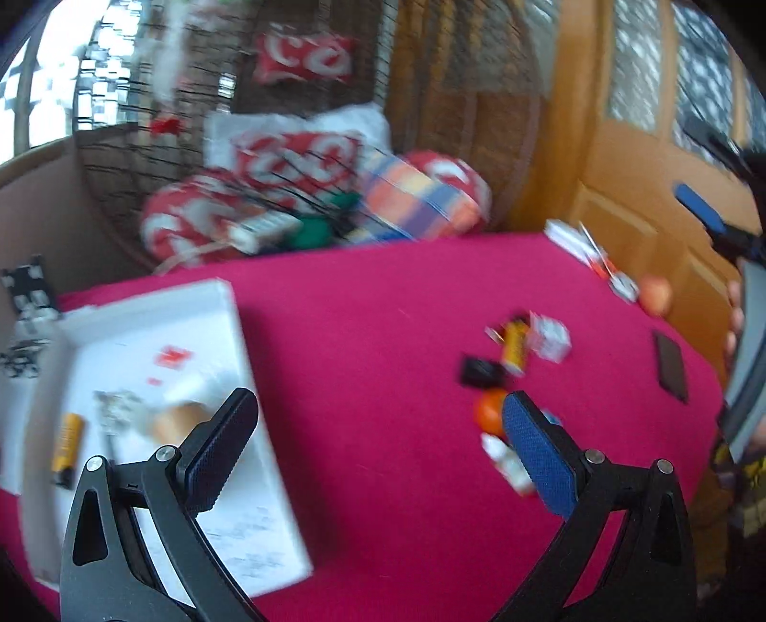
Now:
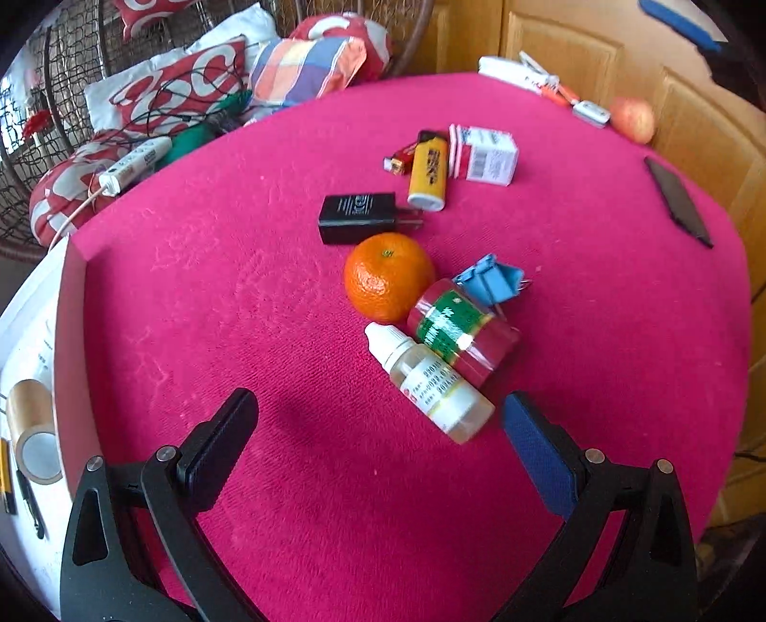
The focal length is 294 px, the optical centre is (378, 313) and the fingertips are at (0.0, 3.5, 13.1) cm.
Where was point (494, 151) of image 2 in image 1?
[555, 340]
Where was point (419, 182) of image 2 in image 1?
[511, 354]
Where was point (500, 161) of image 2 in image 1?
[558, 349]
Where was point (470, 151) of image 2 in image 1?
[544, 341]
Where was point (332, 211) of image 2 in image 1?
[471, 367]
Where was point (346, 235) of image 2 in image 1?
[476, 383]
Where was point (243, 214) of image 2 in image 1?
[393, 337]
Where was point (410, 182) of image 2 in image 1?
[504, 352]
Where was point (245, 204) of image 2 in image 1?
[392, 329]
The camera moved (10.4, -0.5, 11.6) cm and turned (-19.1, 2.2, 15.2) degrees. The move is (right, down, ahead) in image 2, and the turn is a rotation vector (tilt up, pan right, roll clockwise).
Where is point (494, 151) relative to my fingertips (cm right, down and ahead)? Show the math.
Same point in image 1: (555, 340)
Lens distortion: too large to triangulate
Depth by eye ~ 16.8 cm
Right of the camera ~ 7.9 cm
Down from the camera ~ -11.1 cm
From the fingertips = (right, down, depth) - fingertips = (7.9, -11.1, 16.8) - (0.0, 3.5, 13.1) = (7.9, -14.6, 3.7) cm
Between the fingers? no
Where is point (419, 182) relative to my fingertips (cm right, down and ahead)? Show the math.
Same point in image 1: (511, 354)
Lens distortion: too large to triangulate
Depth by eye ~ 17.5 cm
Right of the camera ~ 2.6 cm
Down from the camera ~ -8.5 cm
From the fingertips = (right, down, depth) - fingertips = (2.6, -8.5, 17.5) - (0.0, 3.5, 13.1) = (2.6, -12.0, 4.4) cm
Between the fingers? no
